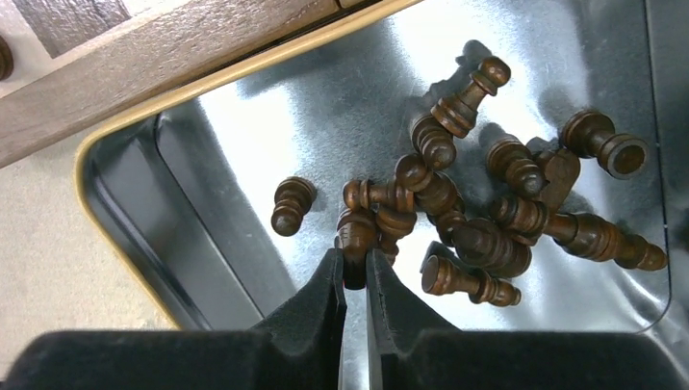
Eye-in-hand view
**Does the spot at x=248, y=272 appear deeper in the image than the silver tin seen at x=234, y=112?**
yep

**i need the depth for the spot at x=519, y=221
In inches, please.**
5.7 inches

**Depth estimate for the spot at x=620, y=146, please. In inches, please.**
5.0 inches

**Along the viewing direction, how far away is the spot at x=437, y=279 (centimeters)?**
17.1 centimeters

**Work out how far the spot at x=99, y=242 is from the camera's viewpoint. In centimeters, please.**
19.2 centimeters

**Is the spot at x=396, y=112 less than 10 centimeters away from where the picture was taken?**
nope

